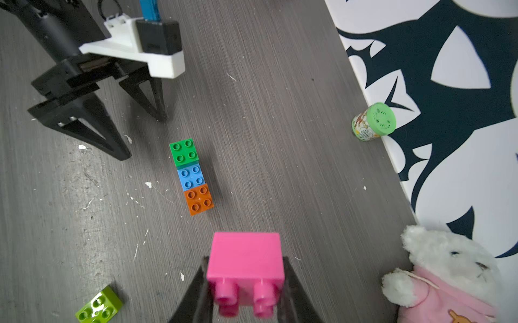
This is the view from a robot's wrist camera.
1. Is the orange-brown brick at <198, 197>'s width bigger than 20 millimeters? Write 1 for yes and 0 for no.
1
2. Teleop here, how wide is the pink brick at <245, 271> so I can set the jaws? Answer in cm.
3.1 centimeters
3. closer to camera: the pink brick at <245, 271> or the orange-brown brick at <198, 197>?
the pink brick
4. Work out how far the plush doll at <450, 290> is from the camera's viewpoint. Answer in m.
0.297 meters
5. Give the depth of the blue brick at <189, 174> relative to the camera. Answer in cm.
25.9 centimeters
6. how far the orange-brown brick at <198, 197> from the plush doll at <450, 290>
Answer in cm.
42.9 centimeters
